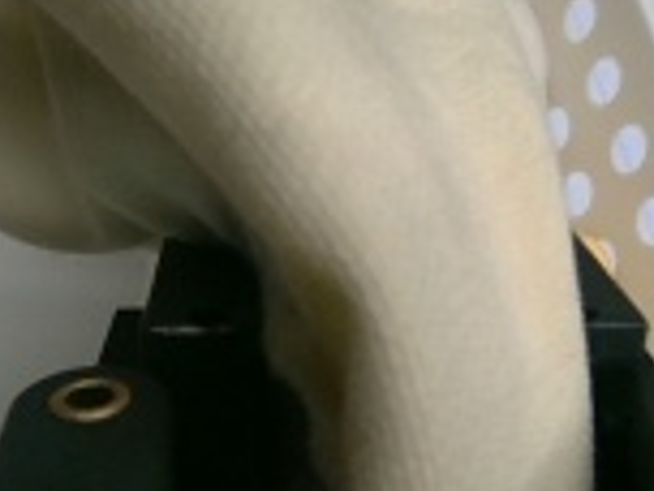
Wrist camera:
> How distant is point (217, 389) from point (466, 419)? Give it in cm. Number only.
2.5
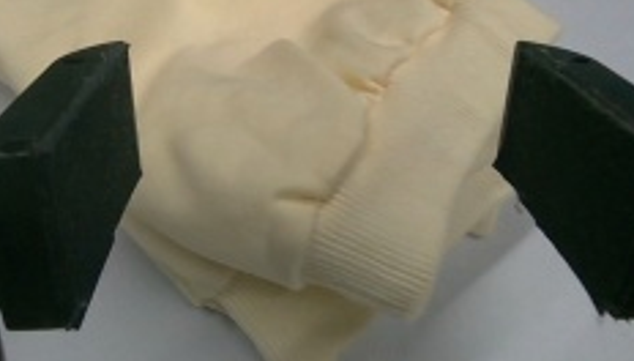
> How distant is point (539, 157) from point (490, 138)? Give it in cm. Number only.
5.7
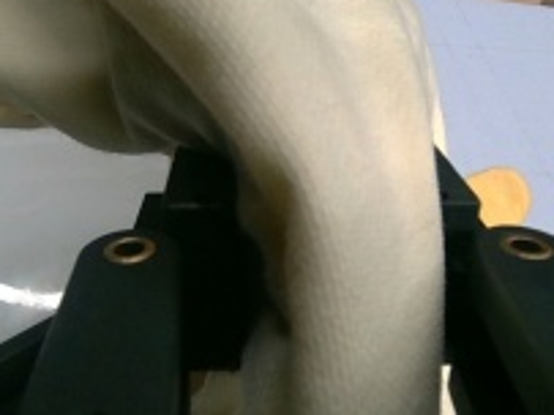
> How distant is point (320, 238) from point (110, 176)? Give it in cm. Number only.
19.1
